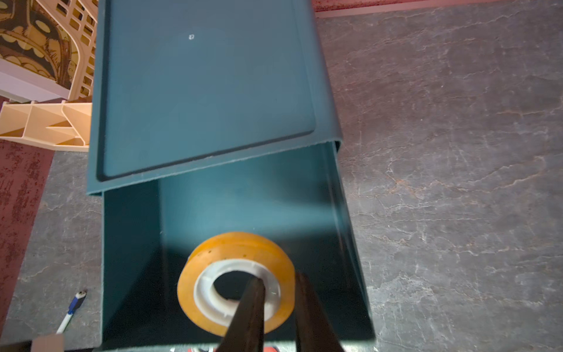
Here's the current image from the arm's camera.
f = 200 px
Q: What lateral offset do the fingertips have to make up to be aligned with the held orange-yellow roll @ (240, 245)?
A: Approximately 0.018 metres left.
